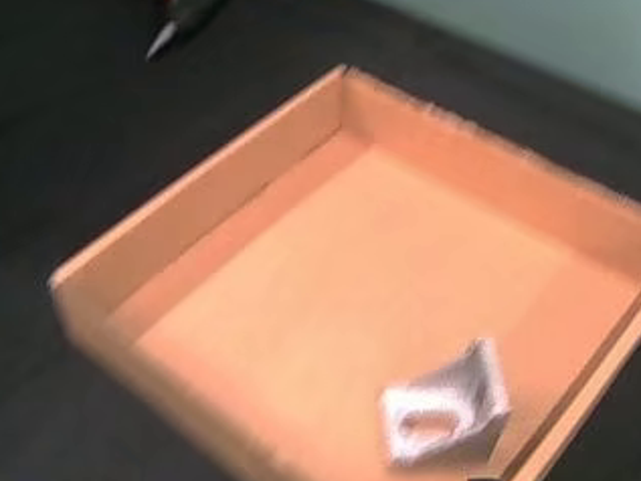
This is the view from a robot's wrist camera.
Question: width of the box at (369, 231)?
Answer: Approx. 0.201 m.

